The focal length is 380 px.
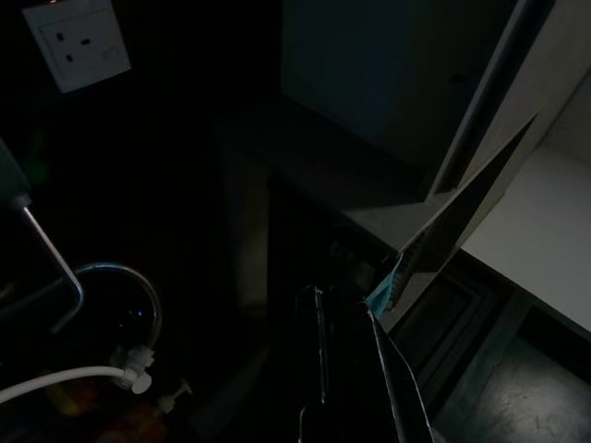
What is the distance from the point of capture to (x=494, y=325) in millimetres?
1028

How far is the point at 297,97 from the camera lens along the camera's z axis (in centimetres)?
51.0

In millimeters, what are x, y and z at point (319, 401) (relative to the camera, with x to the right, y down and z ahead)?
(4, 33, 69)

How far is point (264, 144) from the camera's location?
468mm

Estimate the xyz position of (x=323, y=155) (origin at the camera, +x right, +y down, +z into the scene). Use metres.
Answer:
(0.030, -0.084, 0.453)

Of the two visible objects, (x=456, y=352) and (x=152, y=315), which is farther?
(x=456, y=352)

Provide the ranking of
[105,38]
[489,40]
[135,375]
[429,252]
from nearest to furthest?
[489,40], [105,38], [135,375], [429,252]

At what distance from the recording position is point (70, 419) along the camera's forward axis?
0.58m

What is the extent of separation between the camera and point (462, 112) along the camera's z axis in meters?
0.32

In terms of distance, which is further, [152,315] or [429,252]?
[429,252]

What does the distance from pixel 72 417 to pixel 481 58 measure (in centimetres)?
72.7

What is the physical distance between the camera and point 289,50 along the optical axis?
1.553ft

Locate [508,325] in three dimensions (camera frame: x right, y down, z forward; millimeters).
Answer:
(584, 282, 1024)

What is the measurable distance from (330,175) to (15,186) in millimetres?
295

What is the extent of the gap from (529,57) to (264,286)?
2.116ft

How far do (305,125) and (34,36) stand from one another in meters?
0.30

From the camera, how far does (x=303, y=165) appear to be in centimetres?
44.3

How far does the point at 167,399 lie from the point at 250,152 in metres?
0.53

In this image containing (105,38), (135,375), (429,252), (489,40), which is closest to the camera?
(489,40)

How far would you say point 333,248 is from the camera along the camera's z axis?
19.01 inches

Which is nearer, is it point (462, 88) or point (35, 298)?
point (462, 88)

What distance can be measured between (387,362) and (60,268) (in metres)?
0.33

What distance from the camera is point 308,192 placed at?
418 millimetres
